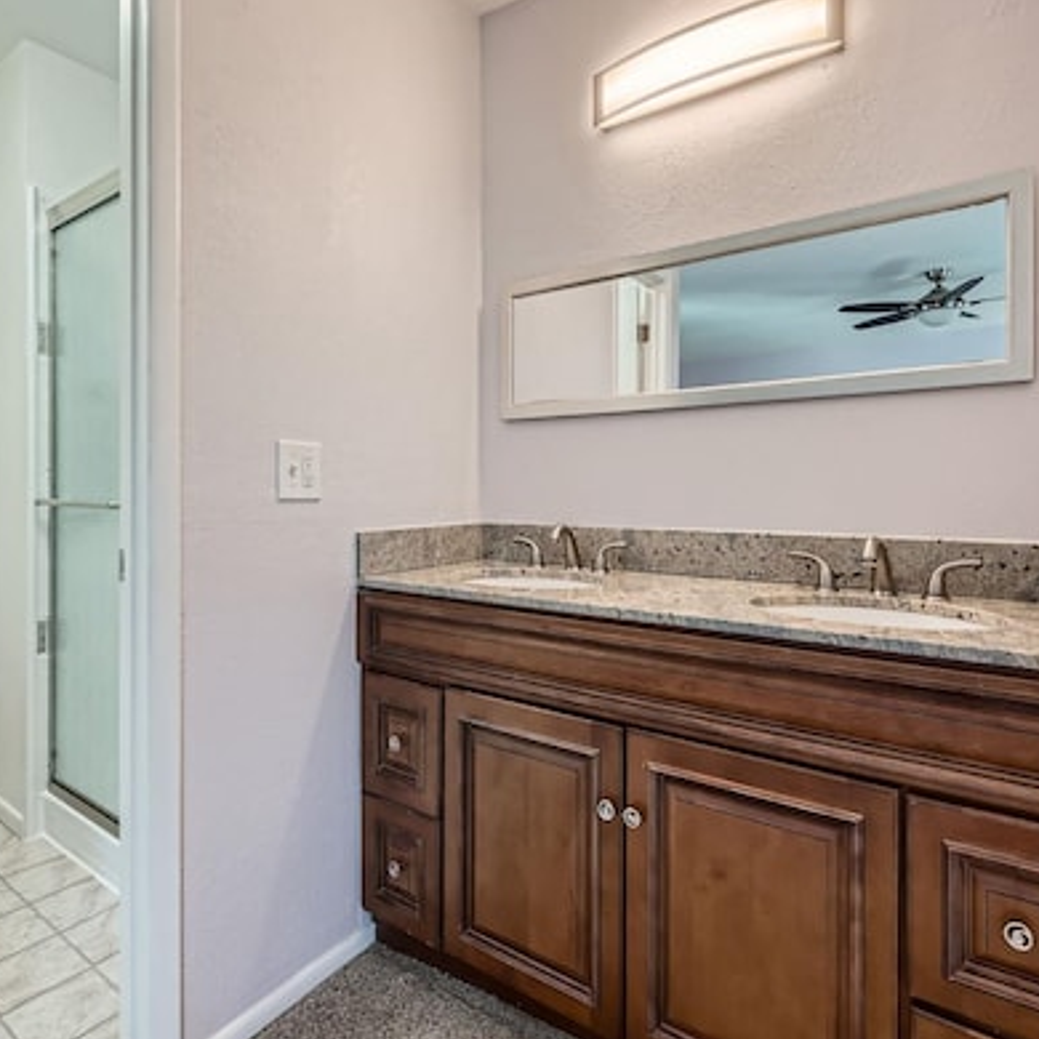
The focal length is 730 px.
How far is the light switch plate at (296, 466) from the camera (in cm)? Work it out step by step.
Opposite edges: (298, 440), (298, 502)
Physical size ≈ 13.3 cm
Apparent size = 502 - 440 = 62 px
Depth = focal length · physical size / apparent size = 730 · 13.3 / 62 = 156.6 cm
